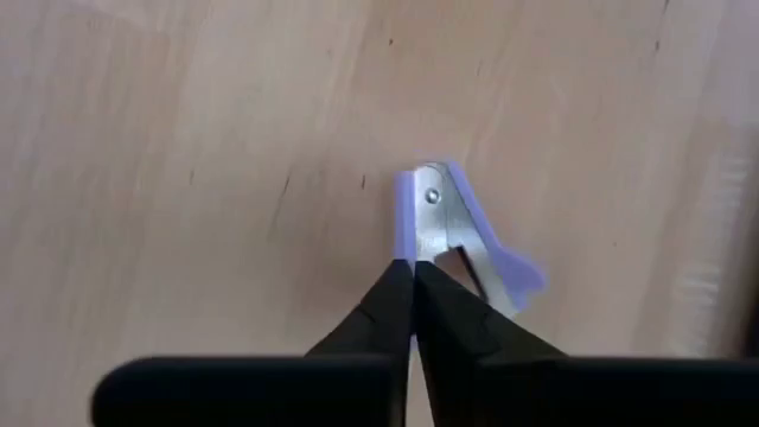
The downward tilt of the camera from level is 76°.
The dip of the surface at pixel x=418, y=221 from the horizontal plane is 13°.
